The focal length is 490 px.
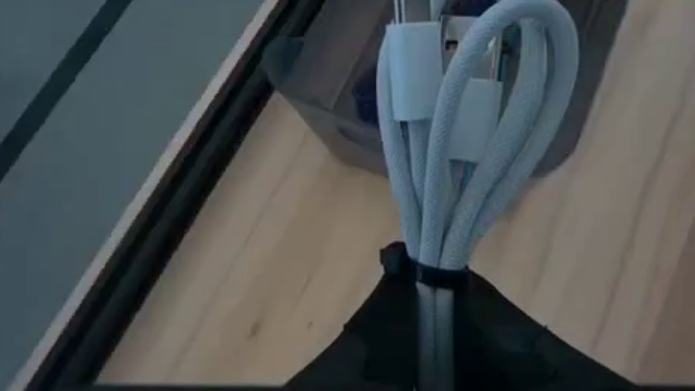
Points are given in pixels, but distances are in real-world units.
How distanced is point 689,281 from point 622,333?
4.4 cm

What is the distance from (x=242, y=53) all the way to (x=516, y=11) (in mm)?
238

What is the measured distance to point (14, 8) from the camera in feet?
5.173

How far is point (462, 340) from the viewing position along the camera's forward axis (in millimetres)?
82

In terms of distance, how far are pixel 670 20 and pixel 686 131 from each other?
73 mm

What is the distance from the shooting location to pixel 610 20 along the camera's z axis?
11.09 inches

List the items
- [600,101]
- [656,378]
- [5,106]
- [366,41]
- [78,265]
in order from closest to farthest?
[656,378] < [600,101] < [366,41] < [78,265] < [5,106]

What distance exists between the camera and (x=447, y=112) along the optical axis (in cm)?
8.9

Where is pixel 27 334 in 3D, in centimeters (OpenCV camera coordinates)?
(-76.1, 33.4, 121.8)

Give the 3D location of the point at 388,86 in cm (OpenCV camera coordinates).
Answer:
(0.9, -2.2, 9.9)

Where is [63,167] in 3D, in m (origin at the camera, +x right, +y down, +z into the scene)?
(-0.745, -0.072, 1.356)

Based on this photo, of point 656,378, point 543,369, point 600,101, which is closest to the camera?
point 543,369

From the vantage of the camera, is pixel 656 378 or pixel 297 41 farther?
pixel 297 41

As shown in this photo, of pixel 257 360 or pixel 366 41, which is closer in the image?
pixel 257 360

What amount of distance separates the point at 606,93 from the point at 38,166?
146.7 cm

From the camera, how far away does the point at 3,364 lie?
120.3cm

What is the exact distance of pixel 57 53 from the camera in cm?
149.0

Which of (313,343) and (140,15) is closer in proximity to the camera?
(313,343)

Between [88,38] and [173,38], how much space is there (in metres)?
0.263

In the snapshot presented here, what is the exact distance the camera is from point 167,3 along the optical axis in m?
1.490

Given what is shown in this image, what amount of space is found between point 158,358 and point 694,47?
348 millimetres

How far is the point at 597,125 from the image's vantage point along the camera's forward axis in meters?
0.263

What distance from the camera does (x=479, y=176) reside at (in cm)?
9.2
